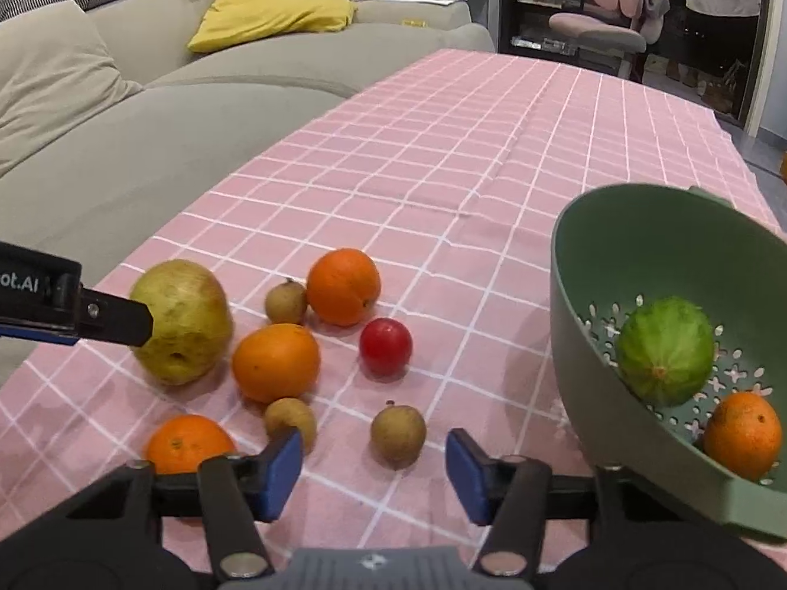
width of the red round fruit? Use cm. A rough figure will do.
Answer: 3 cm
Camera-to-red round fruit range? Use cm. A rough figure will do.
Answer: 22 cm
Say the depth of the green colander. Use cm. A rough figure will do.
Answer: 23 cm
